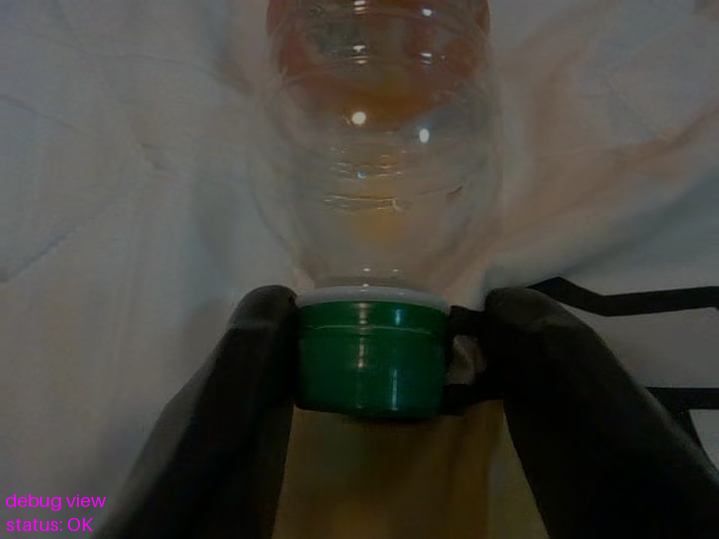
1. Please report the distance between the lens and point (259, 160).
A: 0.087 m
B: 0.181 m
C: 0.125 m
C
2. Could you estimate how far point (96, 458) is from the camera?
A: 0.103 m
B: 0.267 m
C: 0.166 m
A
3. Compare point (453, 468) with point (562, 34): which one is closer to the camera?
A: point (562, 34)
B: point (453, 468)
B
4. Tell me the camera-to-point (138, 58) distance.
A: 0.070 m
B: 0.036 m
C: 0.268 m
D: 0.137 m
D
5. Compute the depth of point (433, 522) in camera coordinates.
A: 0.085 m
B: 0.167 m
A
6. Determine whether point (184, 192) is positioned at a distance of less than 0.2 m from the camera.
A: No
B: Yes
B
